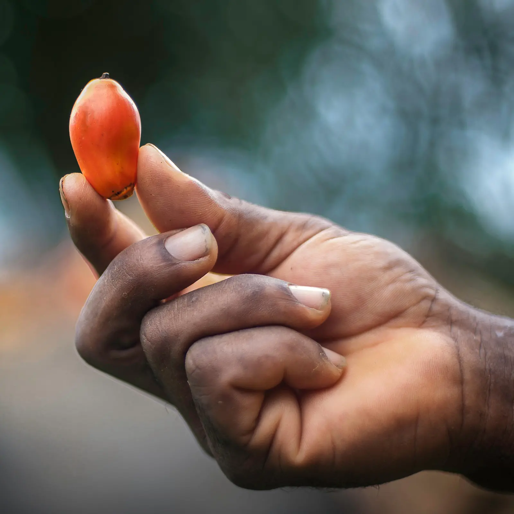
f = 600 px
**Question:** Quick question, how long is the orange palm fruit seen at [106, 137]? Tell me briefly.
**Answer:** Around 0.042 m, longest side.

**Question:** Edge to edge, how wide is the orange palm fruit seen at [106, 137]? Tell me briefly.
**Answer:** Somewhere near 0.024 m.

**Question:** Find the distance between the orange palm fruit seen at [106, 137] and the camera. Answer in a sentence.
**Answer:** The depth is 0.204 m.

